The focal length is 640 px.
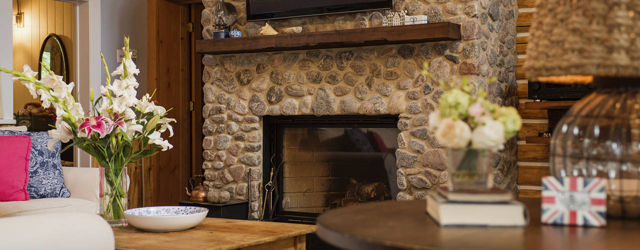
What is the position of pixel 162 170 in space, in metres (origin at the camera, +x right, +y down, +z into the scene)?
(-1.42, 0.41, 5.73)

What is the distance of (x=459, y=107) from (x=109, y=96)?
1.56 metres

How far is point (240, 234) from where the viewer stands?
7.67 ft

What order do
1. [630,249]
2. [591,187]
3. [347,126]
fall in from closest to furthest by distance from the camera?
1. [630,249]
2. [591,187]
3. [347,126]

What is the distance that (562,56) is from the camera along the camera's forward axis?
50.3 inches

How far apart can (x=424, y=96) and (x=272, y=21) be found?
1.25 metres

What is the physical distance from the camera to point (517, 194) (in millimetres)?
4441

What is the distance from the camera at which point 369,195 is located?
429cm

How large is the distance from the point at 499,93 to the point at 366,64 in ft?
2.91

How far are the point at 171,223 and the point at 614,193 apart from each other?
60.9 inches

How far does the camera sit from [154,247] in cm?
207

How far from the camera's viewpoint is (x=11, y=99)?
4711 millimetres

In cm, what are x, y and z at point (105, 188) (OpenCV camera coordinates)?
(-82, 24, 244)

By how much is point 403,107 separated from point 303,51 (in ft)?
2.72

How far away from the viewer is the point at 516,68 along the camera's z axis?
175 inches

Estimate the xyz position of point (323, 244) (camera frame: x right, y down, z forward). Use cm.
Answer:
(2, 77, 412)

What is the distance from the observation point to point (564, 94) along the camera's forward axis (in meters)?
3.92

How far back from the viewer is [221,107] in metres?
4.71

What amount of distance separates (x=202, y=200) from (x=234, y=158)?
1.27 feet

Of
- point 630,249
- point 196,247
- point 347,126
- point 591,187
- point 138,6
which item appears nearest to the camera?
point 630,249

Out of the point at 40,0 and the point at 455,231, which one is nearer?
the point at 455,231

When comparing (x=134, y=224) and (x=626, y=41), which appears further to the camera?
(x=134, y=224)

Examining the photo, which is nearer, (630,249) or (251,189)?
(630,249)
